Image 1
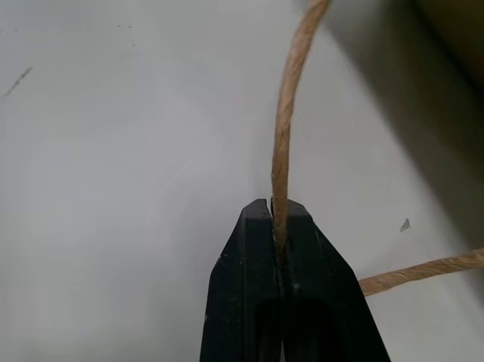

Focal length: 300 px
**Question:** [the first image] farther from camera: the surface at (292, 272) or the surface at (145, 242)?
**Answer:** the surface at (145, 242)

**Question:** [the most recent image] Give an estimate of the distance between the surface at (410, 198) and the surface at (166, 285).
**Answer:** 96 millimetres

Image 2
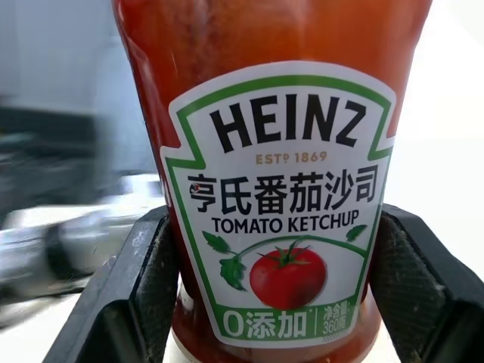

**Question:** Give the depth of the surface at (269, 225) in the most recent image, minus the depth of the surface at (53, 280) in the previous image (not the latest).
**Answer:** -25 millimetres

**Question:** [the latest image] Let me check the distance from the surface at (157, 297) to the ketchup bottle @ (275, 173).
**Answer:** 40 millimetres

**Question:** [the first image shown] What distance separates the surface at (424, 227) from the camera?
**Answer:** 110 millimetres

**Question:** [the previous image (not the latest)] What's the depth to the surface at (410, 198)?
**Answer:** 115 millimetres

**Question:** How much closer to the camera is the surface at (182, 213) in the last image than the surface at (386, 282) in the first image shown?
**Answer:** 25 millimetres

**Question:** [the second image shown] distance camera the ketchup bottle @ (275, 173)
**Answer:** 60 millimetres

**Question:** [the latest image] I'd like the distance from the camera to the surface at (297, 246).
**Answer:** 66 millimetres

